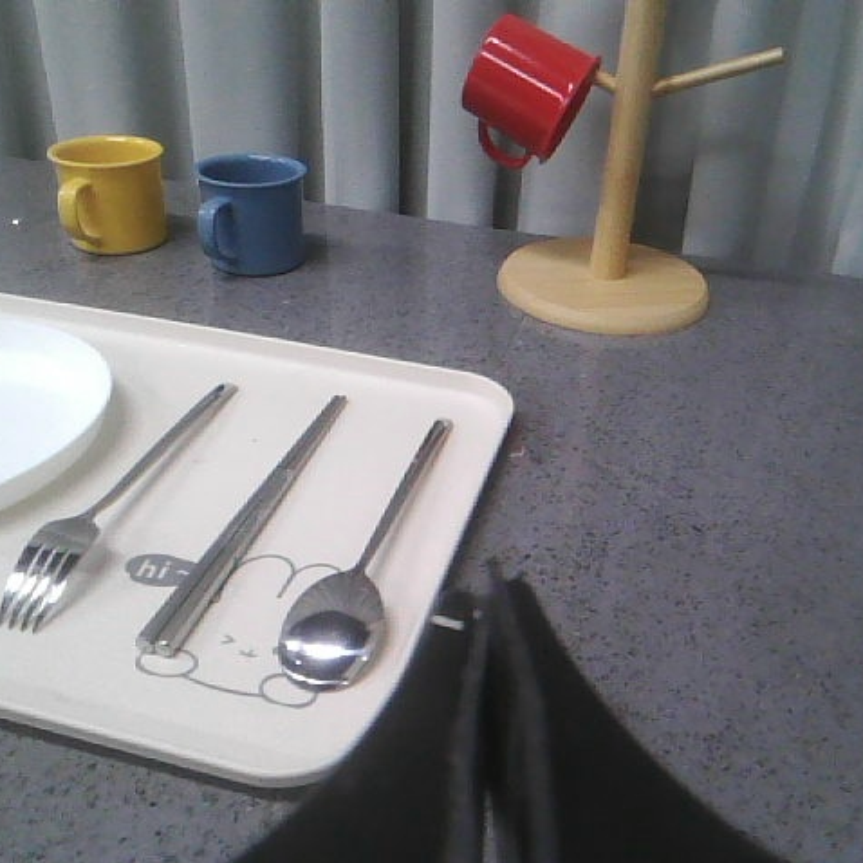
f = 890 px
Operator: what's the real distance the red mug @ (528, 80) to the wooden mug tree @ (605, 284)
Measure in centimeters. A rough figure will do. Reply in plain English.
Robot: distance from the red mug @ (528, 80) to the wooden mug tree @ (605, 284) is roughly 14 cm
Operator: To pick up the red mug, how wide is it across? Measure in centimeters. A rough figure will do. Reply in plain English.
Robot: In reality, the red mug is 7 cm wide.
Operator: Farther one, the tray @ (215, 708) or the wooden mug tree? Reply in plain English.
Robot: Measured from the camera, the farther of the tray @ (215, 708) and the wooden mug tree is the wooden mug tree.
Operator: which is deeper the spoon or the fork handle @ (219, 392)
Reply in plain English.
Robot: In terms of distance to the camera, between the spoon and the fork handle @ (219, 392) the larger belongs to the fork handle.
